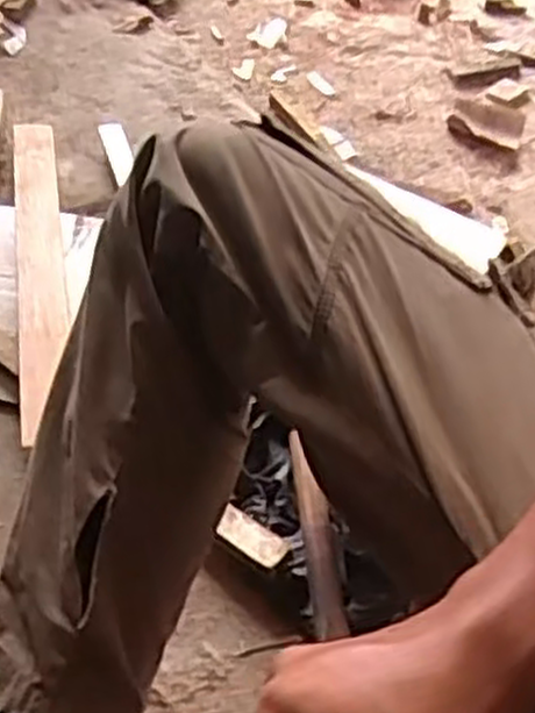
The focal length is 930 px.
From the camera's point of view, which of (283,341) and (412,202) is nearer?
(283,341)

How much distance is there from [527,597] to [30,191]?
2.736 feet

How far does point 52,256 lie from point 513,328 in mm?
614

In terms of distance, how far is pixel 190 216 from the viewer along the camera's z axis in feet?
1.797

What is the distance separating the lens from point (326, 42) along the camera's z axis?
1438 mm

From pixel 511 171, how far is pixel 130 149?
1.656ft

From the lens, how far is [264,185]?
55.8cm

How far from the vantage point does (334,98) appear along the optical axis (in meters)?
1.347

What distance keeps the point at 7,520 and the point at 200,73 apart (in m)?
0.753

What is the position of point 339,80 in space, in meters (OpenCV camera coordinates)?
(0.108, -0.413, 1.381)

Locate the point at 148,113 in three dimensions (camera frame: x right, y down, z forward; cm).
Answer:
(-16.1, -33.1, 123.1)

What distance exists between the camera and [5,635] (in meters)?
0.599

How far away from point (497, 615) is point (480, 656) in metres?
0.016

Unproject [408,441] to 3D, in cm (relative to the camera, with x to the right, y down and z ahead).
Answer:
(7.0, 4.2, 48.1)

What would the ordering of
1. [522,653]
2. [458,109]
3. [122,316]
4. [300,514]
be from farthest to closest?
[458,109] > [300,514] > [122,316] > [522,653]

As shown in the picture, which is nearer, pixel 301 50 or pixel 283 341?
pixel 283 341

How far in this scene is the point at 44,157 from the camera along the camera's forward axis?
43.94 inches

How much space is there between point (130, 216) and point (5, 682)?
0.301 metres

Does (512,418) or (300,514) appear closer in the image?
(512,418)

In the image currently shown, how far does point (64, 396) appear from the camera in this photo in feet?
2.033

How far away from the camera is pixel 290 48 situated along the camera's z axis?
1424 mm

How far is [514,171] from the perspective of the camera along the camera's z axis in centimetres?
125.8

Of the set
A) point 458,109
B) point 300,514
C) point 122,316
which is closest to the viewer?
point 122,316
